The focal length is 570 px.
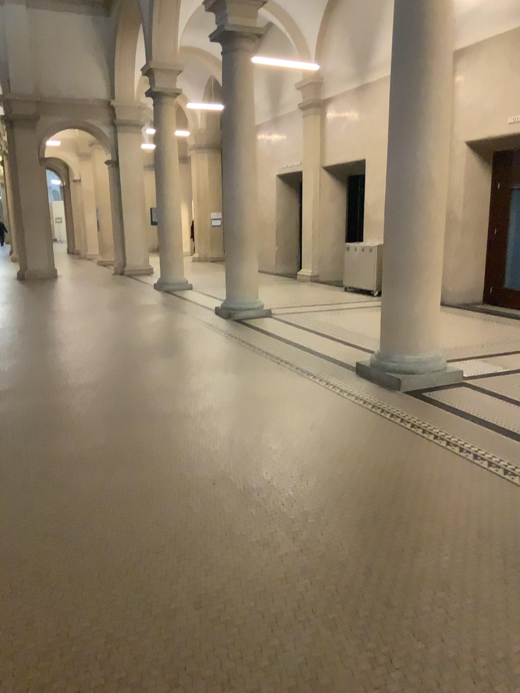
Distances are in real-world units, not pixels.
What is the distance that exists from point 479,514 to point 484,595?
0.68 meters

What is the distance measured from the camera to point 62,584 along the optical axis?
8.03 feet

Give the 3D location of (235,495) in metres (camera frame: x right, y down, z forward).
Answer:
(-0.13, 0.88, 3.23)

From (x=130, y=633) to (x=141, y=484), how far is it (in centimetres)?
125

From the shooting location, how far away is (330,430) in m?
4.20

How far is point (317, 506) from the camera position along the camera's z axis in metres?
3.10

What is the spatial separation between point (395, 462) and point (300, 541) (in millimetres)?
1098

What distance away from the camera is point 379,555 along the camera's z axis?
264 centimetres

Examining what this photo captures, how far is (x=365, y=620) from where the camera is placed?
2.22 meters

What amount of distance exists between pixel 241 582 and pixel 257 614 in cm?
22

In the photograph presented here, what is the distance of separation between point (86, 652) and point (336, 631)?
916 millimetres

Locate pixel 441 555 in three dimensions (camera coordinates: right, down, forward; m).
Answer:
(0.84, 0.99, 2.64)

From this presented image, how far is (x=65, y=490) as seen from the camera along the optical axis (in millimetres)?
3289

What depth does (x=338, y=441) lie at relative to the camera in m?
3.99

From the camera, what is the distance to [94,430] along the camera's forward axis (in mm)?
4223

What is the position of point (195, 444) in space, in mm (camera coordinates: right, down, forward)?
(-444, 730, 3992)

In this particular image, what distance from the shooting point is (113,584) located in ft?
8.02
